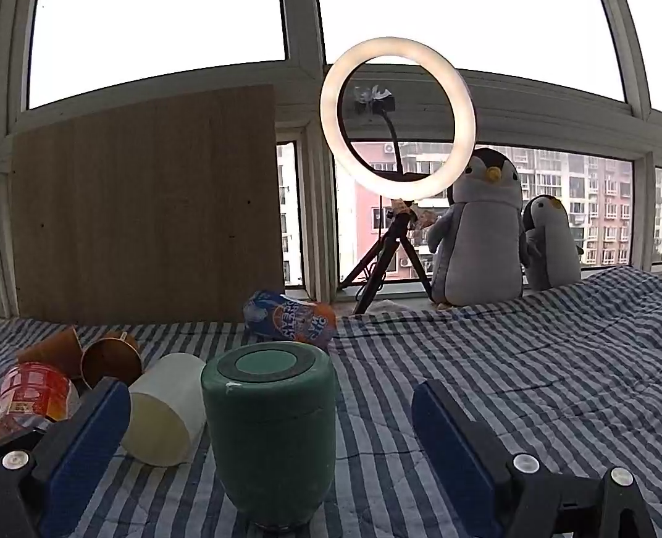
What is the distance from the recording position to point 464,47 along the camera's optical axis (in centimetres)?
68.4

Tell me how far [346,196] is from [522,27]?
0.616m

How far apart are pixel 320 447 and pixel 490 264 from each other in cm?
54.0

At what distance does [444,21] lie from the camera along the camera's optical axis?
26.23 inches

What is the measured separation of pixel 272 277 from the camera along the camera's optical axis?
620 mm

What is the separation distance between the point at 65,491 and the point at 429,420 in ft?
0.318

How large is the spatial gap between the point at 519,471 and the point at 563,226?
0.766 meters

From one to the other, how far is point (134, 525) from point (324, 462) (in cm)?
14.5

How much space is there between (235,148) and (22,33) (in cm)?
62.6

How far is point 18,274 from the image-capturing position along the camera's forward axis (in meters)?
0.574

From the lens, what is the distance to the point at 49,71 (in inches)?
22.71

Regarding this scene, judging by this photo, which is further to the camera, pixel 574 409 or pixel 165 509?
pixel 574 409

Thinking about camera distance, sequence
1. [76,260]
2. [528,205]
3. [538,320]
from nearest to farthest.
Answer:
[538,320] < [76,260] < [528,205]

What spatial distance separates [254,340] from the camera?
53.0cm

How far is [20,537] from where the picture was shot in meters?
0.036

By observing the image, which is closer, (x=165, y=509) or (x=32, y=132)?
(x=165, y=509)

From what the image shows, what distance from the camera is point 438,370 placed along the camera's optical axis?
427mm

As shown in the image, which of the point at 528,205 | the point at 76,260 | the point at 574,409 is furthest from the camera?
the point at 528,205

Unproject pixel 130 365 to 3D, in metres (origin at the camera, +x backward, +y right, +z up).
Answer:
(-0.375, -0.222, -0.110)

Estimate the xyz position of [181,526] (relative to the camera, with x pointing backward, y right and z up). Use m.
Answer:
(-0.201, -0.094, -0.177)

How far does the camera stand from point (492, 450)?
0.078 meters

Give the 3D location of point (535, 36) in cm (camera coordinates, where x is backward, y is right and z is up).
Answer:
(-69.1, 51.7, 54.7)

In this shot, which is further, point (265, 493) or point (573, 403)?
point (573, 403)
